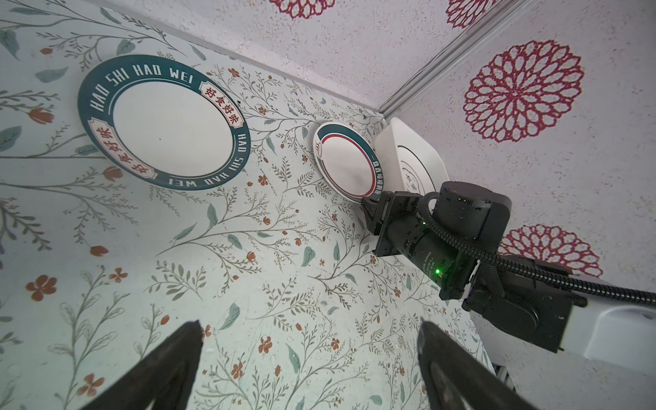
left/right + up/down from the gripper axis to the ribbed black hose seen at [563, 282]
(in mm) 240mm to the right; 74mm down
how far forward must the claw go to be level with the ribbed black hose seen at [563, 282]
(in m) 0.099m
